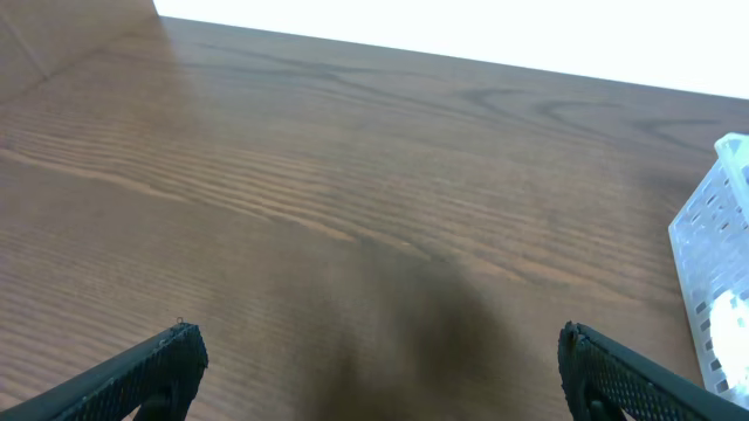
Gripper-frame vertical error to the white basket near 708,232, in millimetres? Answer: 62 mm down
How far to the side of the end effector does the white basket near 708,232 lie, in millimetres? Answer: 243 mm right
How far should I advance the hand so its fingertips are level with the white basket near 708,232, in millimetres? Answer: approx. 170 mm
